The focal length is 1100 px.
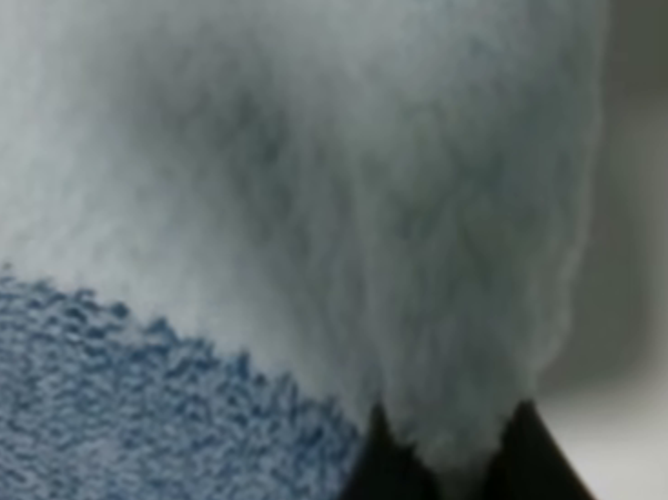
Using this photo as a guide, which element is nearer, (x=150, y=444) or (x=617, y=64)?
(x=617, y=64)

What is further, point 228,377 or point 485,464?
point 228,377

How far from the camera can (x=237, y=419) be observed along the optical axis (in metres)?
0.191

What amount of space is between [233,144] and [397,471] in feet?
0.293

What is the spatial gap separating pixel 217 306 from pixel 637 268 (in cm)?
7.0

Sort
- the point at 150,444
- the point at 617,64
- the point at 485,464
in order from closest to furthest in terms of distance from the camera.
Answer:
the point at 485,464, the point at 617,64, the point at 150,444

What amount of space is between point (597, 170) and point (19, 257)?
0.323 ft

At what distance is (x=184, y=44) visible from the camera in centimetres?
17.9

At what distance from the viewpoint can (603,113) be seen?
17.3 centimetres

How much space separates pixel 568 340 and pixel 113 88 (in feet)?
0.283

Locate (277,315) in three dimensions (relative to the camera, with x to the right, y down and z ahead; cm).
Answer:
(-0.9, 1.1, 18.6)

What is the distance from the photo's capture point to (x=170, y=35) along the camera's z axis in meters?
0.179

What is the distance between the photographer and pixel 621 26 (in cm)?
16.9

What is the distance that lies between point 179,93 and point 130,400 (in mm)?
54

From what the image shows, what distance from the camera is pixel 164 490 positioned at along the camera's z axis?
0.197 meters

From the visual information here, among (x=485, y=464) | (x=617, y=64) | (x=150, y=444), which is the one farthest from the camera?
(x=150, y=444)

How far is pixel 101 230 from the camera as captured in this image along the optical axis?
0.189 metres

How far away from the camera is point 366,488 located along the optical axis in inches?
4.01

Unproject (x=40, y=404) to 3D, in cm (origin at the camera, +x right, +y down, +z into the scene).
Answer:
(-5.1, 2.7, 19.8)

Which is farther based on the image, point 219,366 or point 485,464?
point 219,366

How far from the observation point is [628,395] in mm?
185

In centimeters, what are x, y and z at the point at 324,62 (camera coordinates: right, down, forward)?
(-0.1, -3.0, 17.6)

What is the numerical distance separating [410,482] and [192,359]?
9.2 centimetres
